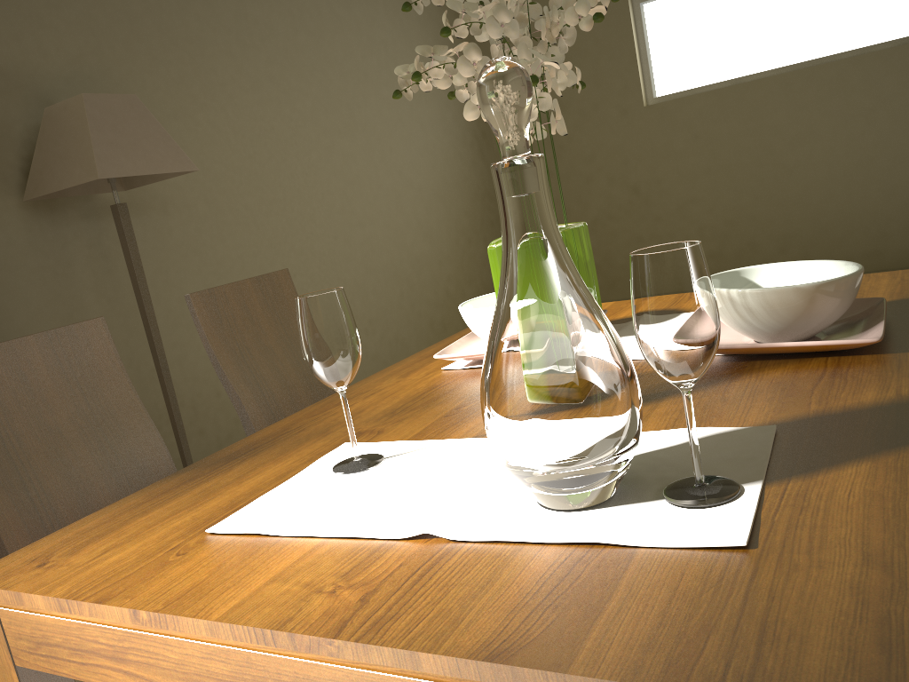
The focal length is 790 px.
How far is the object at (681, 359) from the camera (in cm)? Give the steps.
Endpoints: (666, 243), (703, 508)
Actual size ≈ 24.3 cm
Size in the image = √((703 − 666)² + (508 − 243)²) = 268 px
Distance from the camera = focal length × actual size ÷ size in the image = 790 × 24.3 ÷ 268 = 71.6 cm
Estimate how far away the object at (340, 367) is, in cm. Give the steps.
Endpoints: (319, 292), (359, 472)
Actual size ≈ 23.8 cm
Size in the image = √((359 − 319)² + (472 − 292)²) = 184 px
Distance from the camera = focal length × actual size ÷ size in the image = 790 × 23.8 ÷ 184 = 102.2 cm
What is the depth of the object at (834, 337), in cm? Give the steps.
Endpoints: (720, 340), (884, 320)
Actual size ≈ 25.7 cm
Size in the image = √((884 − 720)² + (340 − 320)²) = 165 px
Distance from the camera = focal length × actual size ÷ size in the image = 790 × 25.7 ÷ 165 = 123.0 cm
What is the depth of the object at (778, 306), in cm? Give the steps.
Endpoints: (711, 281), (863, 271)
Actual size ≈ 23.5 cm
Size in the image = √((863 − 711)² + (281 − 271)²) = 152 px
Distance from the camera = focal length × actual size ÷ size in the image = 790 × 23.5 ÷ 152 = 122.1 cm
